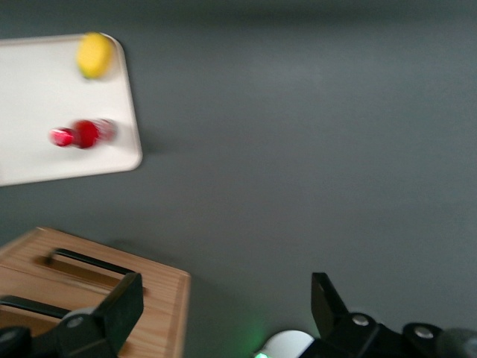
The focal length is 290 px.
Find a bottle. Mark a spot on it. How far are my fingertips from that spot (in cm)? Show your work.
Where the fingertips would meet: at (223, 278), depth ≈ 15.5 cm
Bottle: at (85, 133), depth ≈ 45.7 cm
Forward = object depth − fingertip depth = 45.7 − 15.5 = 30.2 cm
Right of the fingertips ≈ -24.1 cm
Down from the fingertips ≈ -12.6 cm
Distance = √(forward² + right² + down²) = √(30.2² + (-24.1)² + (-12.6)²) = 40.6 cm
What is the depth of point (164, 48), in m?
0.56
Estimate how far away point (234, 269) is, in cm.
68.9
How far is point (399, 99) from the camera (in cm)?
64.6
